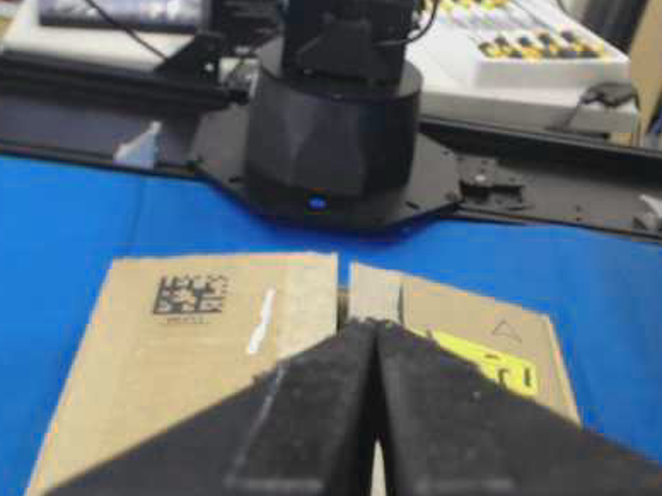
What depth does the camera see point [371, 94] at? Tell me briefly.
The depth of point [371, 94] is 75.9 cm.
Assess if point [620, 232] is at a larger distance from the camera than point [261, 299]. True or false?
True
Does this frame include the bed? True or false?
False
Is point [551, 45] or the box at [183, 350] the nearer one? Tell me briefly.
Of point [551, 45] and the box at [183, 350], nearest the camera position is the box at [183, 350].
